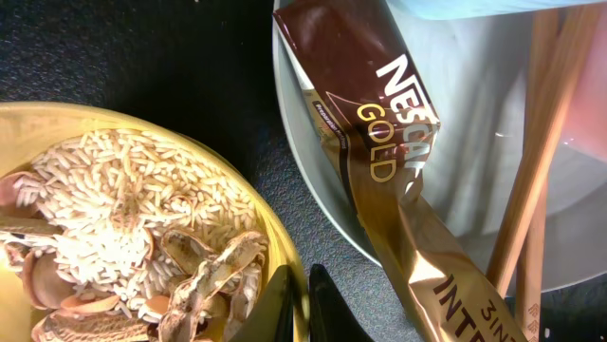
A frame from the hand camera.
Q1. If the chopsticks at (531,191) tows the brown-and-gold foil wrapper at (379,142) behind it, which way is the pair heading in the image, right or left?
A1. Right.

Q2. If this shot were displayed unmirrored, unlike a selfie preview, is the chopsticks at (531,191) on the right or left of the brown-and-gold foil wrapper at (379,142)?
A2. Right.

